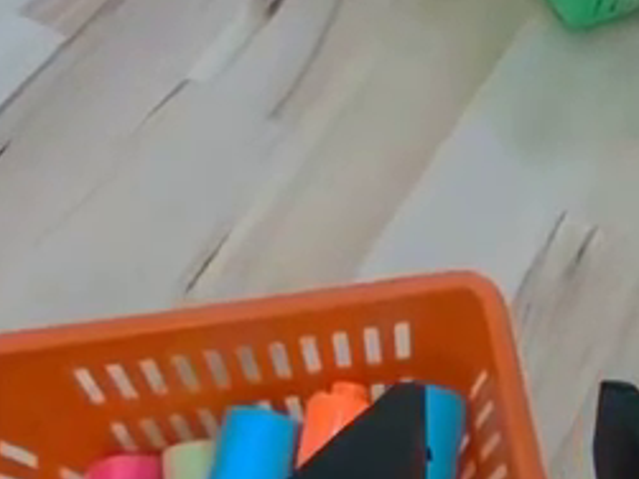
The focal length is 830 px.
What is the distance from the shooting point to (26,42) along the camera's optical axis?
0.979ft

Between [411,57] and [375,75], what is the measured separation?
0.01 metres

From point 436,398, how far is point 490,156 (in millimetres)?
106

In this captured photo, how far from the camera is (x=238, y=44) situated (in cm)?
28.9

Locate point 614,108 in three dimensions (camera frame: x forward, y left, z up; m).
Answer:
(0.261, -0.096, 0.043)

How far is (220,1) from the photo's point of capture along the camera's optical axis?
0.30 m

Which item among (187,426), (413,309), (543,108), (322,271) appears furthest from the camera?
(543,108)

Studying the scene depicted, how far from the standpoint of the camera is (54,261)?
0.834 feet

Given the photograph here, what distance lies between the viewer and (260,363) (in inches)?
7.26

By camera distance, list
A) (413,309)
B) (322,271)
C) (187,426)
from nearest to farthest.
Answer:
1. (413,309)
2. (187,426)
3. (322,271)

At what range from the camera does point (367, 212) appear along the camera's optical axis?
25.1 cm

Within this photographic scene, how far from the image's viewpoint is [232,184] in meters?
0.26

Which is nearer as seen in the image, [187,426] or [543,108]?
[187,426]

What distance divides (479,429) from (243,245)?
10.2 cm

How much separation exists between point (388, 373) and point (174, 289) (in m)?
0.08

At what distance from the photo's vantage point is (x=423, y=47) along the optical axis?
281 millimetres

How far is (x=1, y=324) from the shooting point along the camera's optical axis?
24.6 cm

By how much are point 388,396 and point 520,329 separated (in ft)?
0.45

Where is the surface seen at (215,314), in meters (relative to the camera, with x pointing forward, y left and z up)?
(0.176, 0.021, -0.016)

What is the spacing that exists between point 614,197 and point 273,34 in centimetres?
12.8

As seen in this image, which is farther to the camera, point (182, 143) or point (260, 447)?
point (182, 143)

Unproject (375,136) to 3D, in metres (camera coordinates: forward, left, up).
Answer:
(0.265, -0.019, 0.033)

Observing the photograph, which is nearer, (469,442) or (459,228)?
(469,442)
